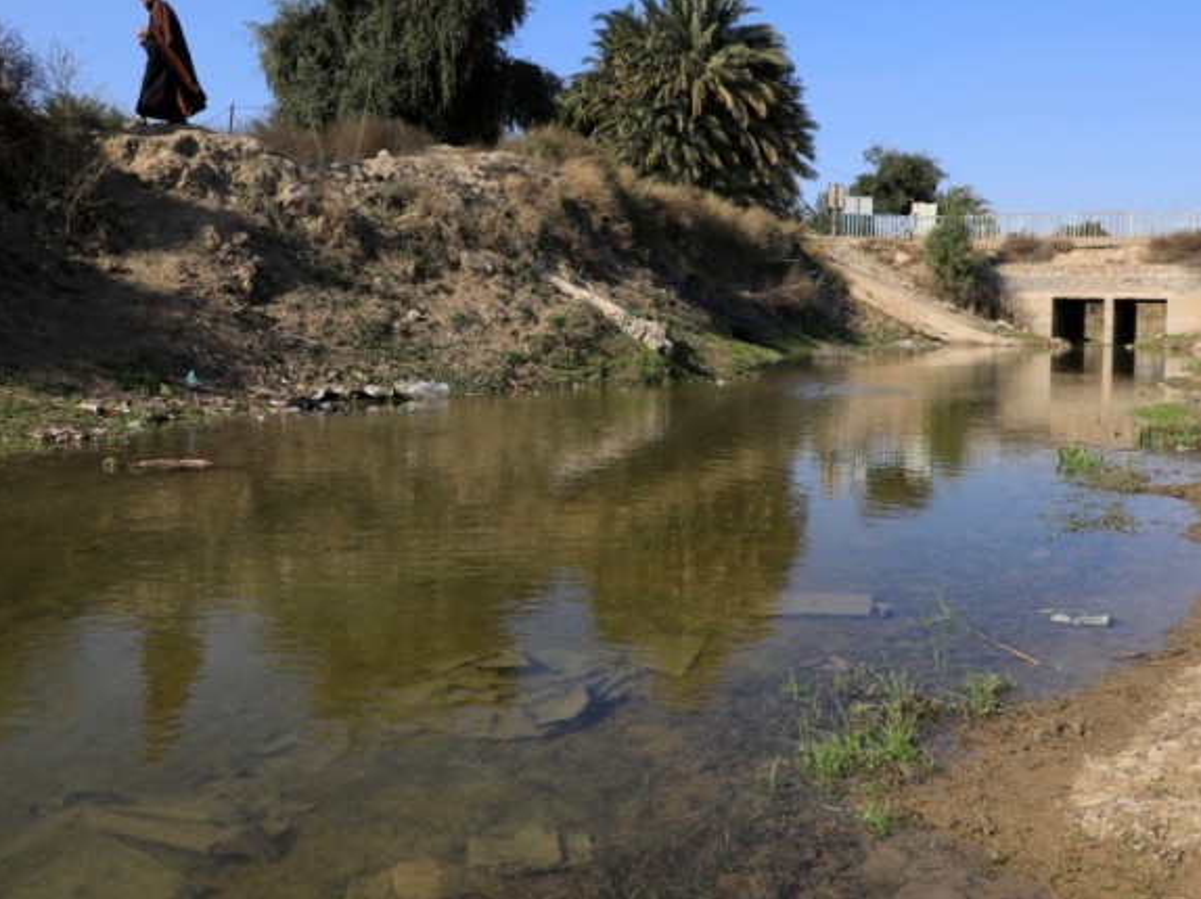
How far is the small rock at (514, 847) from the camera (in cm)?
366.4
